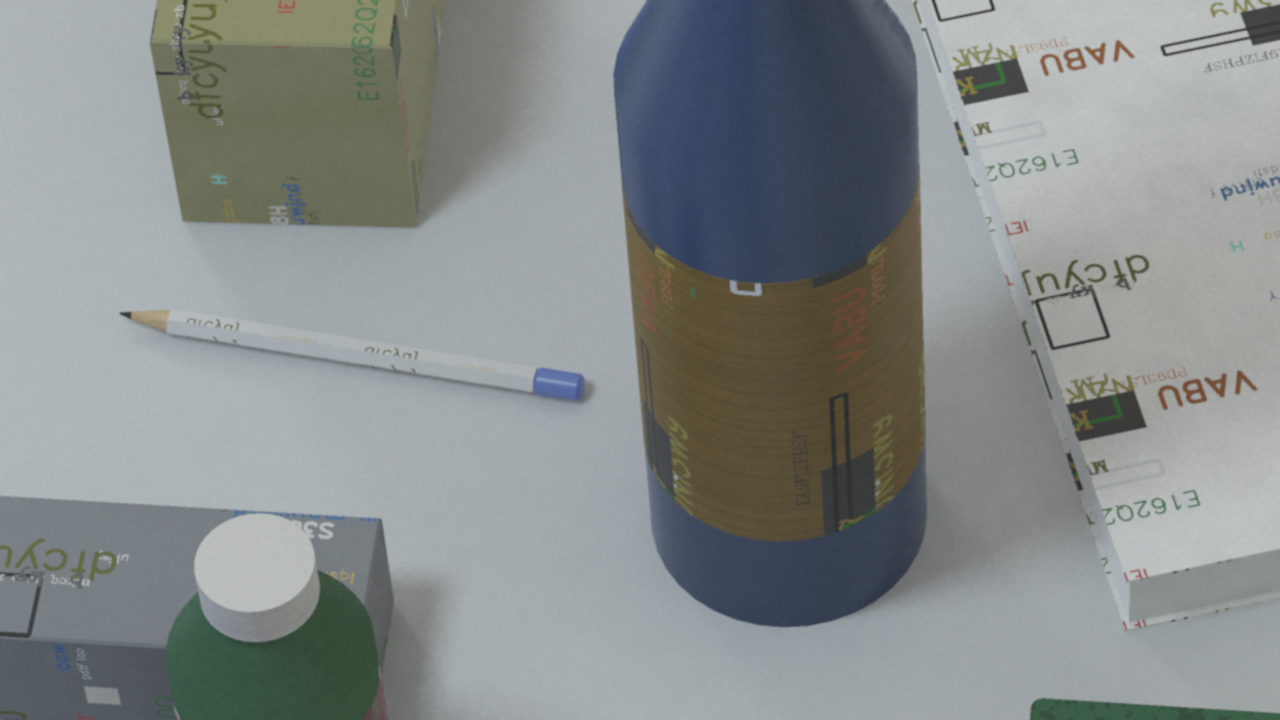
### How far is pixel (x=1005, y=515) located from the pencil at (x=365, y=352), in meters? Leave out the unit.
0.19

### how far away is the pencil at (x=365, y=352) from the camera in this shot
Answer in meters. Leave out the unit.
1.61

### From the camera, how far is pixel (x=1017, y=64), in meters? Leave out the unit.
1.64

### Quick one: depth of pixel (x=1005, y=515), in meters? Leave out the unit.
1.57

